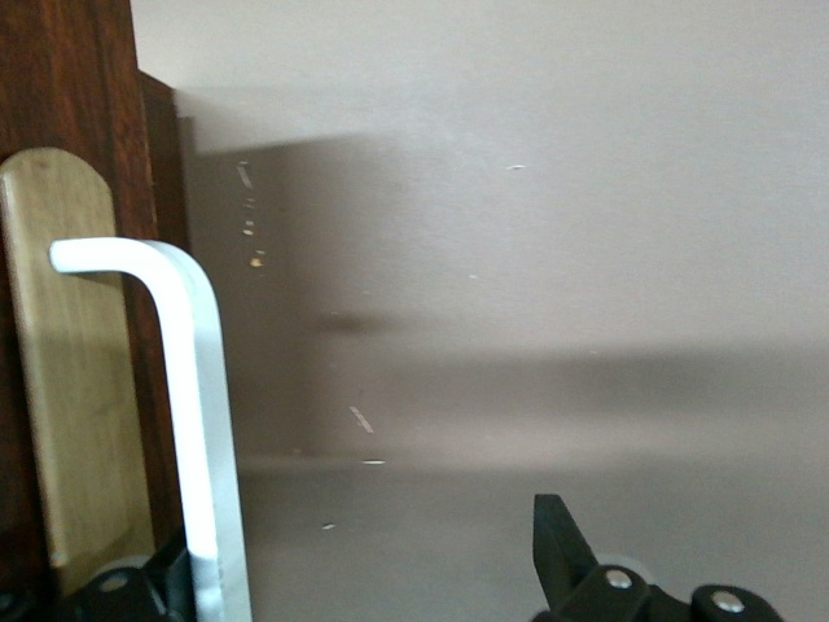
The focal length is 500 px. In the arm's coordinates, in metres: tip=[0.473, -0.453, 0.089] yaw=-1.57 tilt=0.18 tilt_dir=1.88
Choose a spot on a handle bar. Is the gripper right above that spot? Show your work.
Handle bar: at (196, 429)
Where the gripper would land: (431, 409)
Gap right in the image ≈ -0.029 m
Gap up in the image ≈ 0.046 m, after correcting for the viewing angle (in raw pixels, the point is below the landing spot)
Image right, in the arm's axes = (cos(yaw), sin(yaw)) = (cos(-1.57), sin(-1.57)) = (0.001, -1.000)
Image up, in the arm's axes = (-sin(yaw), cos(yaw)) = (1.000, 0.001)
Move = gap right × image right + gap up × image up = -0.029 × (0.001, -1.000) + 0.046 × (1.000, 0.001) = (0.046, 0.029) m
Target = tip + move = (0.473, -0.453) + (0.046, 0.029) = (0.519, -0.424) m
Length of the move = √(0.046² + 0.029²) = 0.054 m
Lined up (within 0.02 m)? 0.054 ≥ 0.02, so no
